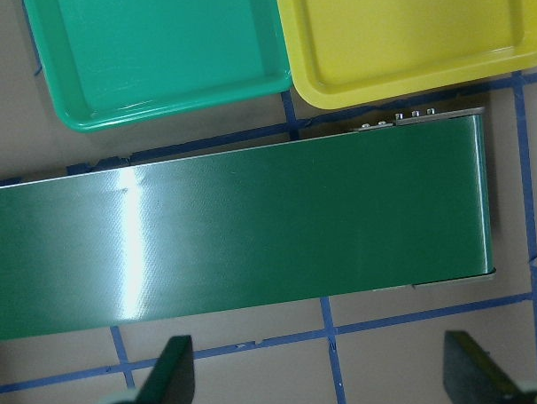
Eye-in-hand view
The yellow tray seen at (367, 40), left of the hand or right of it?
right

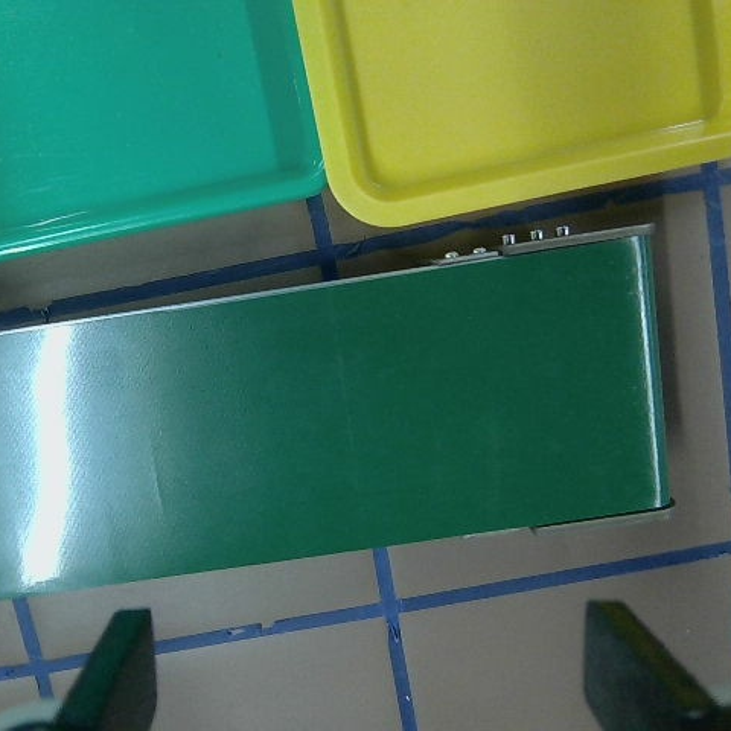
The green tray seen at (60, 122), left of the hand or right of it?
left

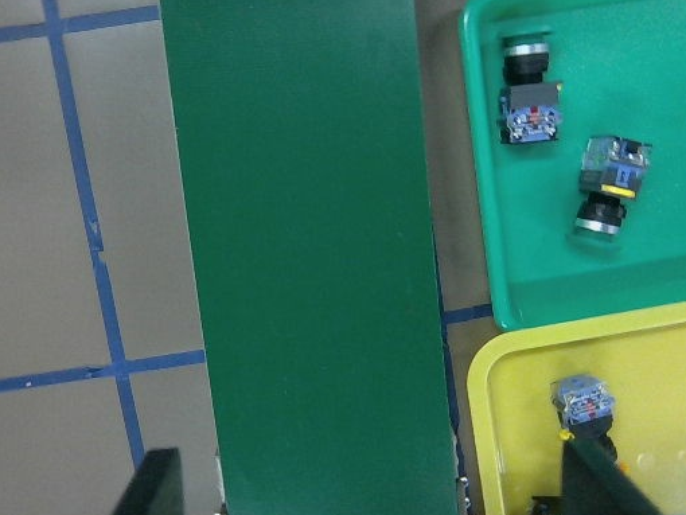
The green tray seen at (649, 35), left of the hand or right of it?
right

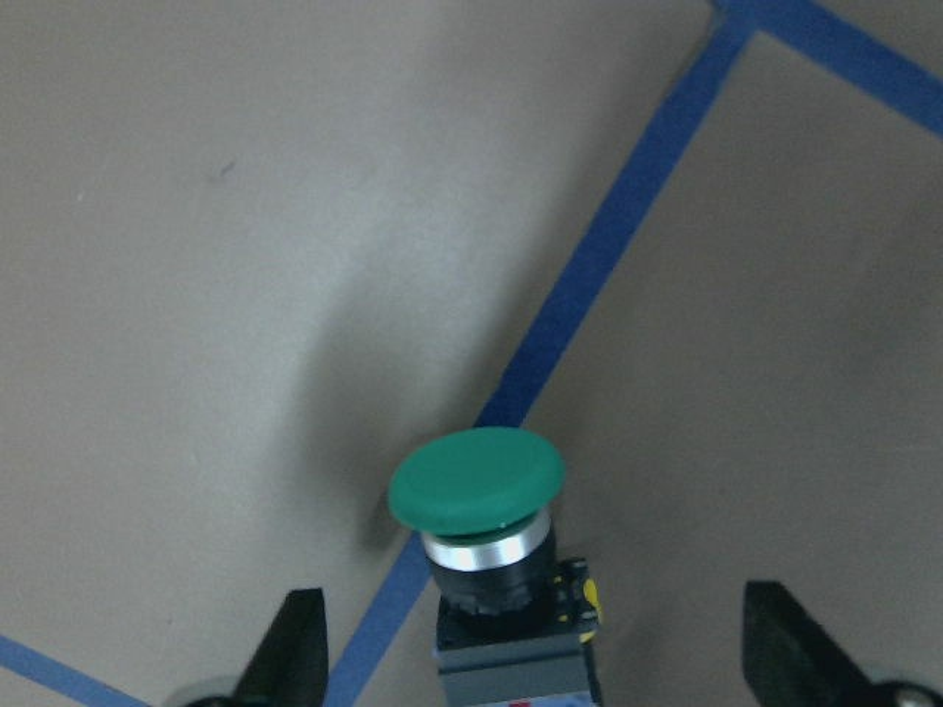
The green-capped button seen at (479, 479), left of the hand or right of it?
left

